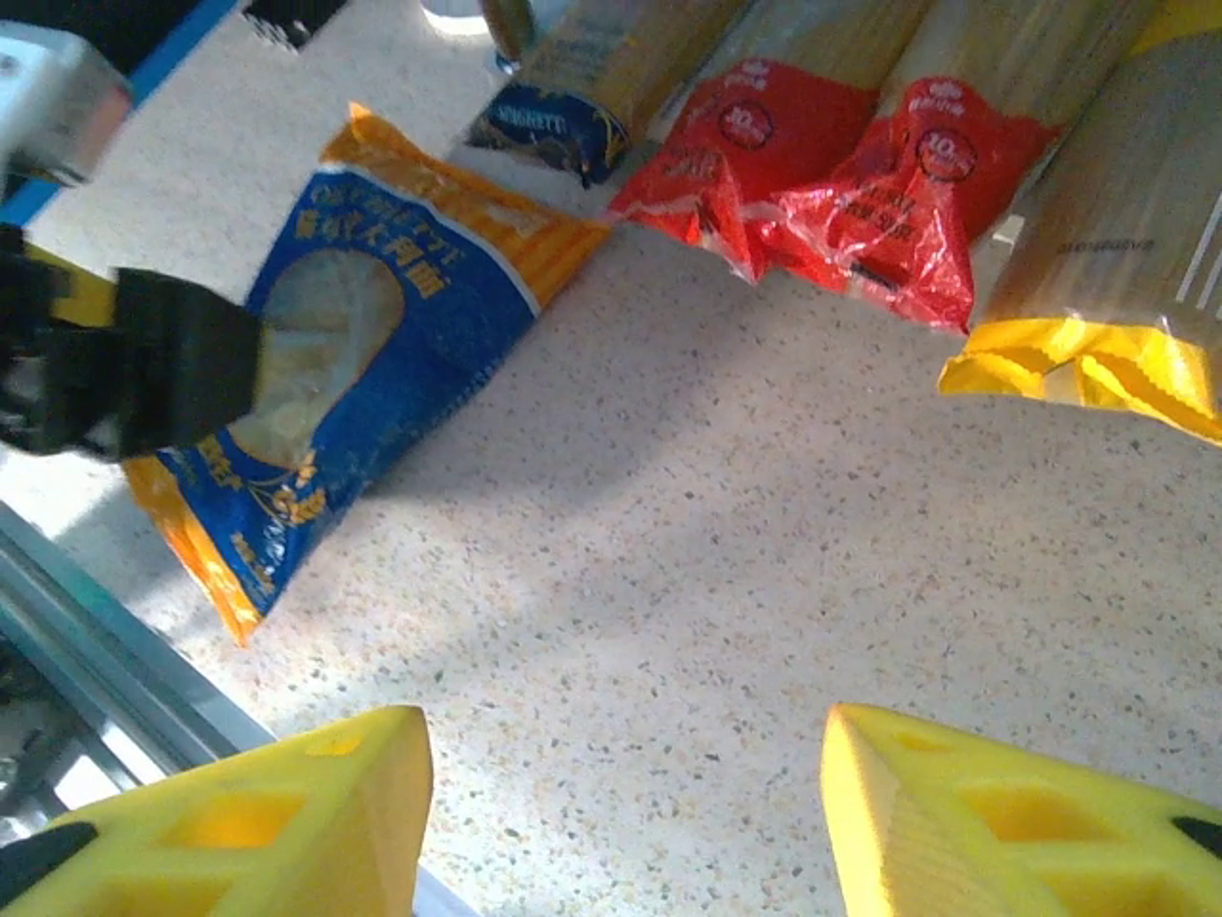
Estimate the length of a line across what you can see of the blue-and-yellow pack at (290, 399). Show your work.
Actual size ≈ 24.1 cm
Edges: (171, 545), (476, 175)
Size in pixels = √((476 − 171)² + (545 − 175)²) = 480 px
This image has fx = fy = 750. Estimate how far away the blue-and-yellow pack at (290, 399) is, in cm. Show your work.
Distance = focal length × actual size ÷ size in pixels = 750 × 24.1 ÷ 480 = 37.7 cm
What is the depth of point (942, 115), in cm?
23.6
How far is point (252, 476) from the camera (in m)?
0.337
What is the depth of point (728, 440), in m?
0.343
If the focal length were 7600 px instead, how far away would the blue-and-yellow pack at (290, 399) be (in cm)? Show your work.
Distance = focal length × actual size ÷ size in pixels = 7600 × 24.1 ÷ 480 = 381.6 cm
